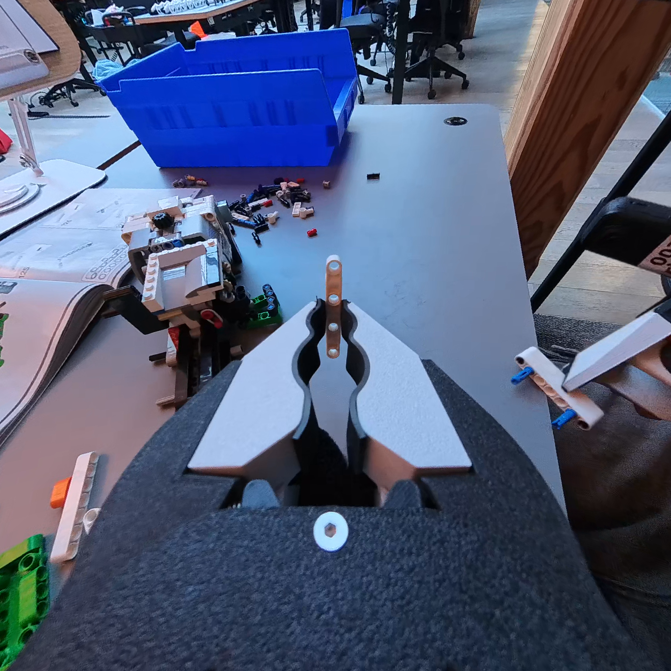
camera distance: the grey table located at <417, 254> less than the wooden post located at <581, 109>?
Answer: Yep.
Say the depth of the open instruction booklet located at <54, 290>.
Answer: Approximately 0.243 m.
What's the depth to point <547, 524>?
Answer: Approximately 0.054 m.
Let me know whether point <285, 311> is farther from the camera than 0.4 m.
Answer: Nope.
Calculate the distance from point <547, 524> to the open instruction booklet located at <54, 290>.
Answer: Approximately 0.348 m.
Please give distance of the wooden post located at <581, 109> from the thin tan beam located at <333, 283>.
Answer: Approximately 0.761 m.
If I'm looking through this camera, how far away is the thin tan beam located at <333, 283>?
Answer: Approximately 0.133 m.
